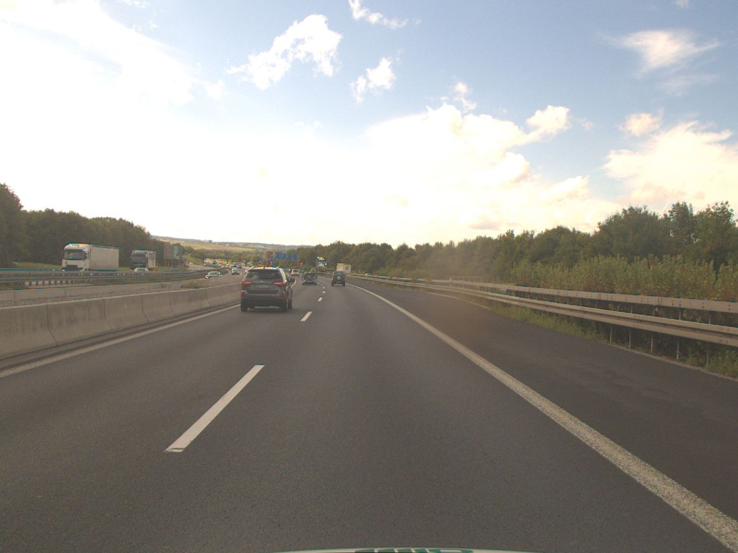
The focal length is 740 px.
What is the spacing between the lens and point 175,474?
5834 mm

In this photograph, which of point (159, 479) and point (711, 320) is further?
point (711, 320)

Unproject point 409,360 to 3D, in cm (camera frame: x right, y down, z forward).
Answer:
(72, 143, 1325)

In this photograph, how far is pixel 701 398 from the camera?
9490 mm

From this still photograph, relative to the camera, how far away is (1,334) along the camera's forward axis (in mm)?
13244

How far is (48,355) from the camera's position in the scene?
13973mm

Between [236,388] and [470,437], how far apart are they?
4.05m

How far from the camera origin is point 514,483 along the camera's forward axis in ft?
18.1

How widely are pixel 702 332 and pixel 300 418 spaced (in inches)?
363

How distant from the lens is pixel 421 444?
6.77 m

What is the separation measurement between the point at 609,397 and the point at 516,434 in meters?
2.76

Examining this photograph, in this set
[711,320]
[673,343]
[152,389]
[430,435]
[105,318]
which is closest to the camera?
[430,435]

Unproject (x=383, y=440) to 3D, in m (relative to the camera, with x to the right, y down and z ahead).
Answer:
(0.14, 1.45, 6.92)

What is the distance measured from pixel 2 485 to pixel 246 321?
17.9 metres

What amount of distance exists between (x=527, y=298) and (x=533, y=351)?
1301 centimetres

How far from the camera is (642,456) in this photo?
6.37m

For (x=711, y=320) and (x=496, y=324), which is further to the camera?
(x=496, y=324)

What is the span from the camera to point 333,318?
2522cm

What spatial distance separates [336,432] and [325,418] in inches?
27.4

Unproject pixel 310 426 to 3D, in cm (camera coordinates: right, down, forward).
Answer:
(-59, 144, 749)

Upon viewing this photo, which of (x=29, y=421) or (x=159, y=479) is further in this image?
(x=29, y=421)

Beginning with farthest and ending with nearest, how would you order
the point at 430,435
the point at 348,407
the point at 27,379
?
the point at 27,379 → the point at 348,407 → the point at 430,435

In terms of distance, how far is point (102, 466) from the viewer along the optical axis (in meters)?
6.03
